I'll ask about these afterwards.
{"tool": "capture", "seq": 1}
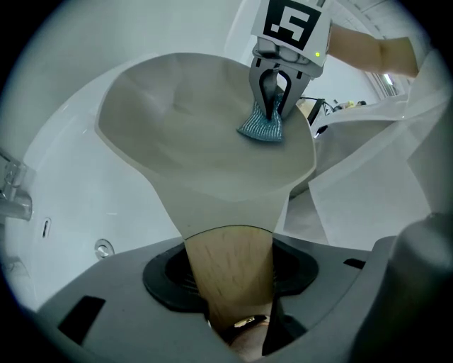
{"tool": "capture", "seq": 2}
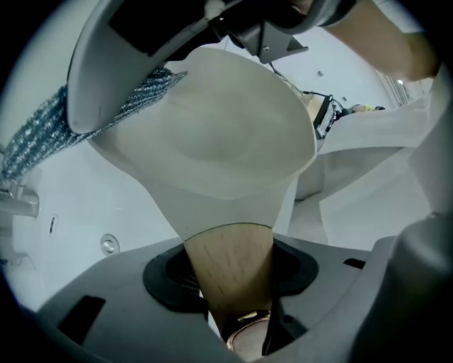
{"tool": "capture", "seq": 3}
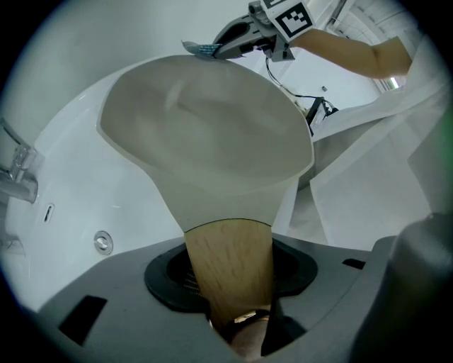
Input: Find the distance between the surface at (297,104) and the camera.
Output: About 128 centimetres
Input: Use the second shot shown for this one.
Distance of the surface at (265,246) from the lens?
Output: About 7 centimetres
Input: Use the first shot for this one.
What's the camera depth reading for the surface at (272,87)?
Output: About 15 centimetres
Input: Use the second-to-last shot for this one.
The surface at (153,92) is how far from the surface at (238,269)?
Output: About 13 centimetres
